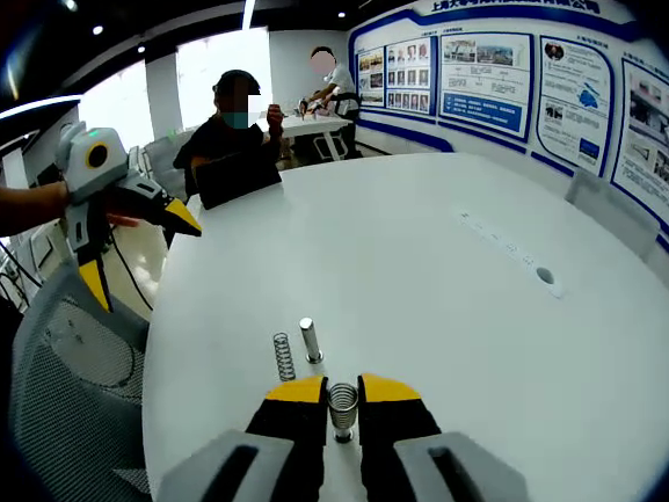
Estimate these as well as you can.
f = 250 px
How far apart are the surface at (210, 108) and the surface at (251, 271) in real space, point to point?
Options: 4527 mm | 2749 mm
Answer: 4527 mm
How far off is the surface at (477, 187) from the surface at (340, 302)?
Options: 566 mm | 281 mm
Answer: 566 mm
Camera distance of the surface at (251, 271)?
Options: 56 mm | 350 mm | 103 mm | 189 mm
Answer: 350 mm
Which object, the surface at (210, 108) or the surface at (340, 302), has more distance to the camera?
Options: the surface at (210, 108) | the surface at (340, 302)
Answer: the surface at (210, 108)
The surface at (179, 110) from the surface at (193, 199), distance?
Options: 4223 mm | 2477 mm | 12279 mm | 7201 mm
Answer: 4223 mm
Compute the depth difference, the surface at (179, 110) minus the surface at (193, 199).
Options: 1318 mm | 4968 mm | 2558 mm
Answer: 2558 mm
